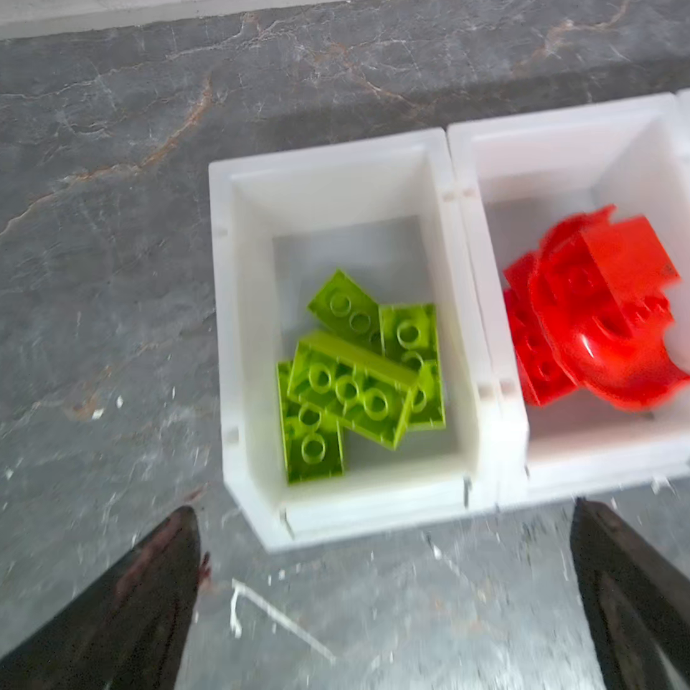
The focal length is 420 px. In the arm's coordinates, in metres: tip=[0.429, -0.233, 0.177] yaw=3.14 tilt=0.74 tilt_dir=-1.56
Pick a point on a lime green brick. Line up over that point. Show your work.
Lime green brick: pixel (405, 322)
Spot straight below the gripper: (390, 477)
Error right in the picture: about 0.010 m
Error up in the picture: about 0.074 m
Picture right, in the arm's axes = (cos(yaw), sin(yaw)) = (cos(3.14), sin(3.14)) = (-1.000, 0.002)
Picture up, in the arm's axes = (-sin(yaw), cos(yaw)) = (-0.002, -1.000)
Move = error right * picture right + error up * picture up = 0.010 * (-1.000, 0.002) + 0.074 * (-0.002, -1.000) = (-0.010, -0.074) m
Goal = tip + move = (0.429, -0.233) + (-0.010, -0.074) = (0.419, -0.307) m
Length of the move = sqrt((-0.010)^2 + (-0.074)^2) = 0.075 m
Lined up to begin with (within 0.02 m)? 0.075 >= 0.02, so no
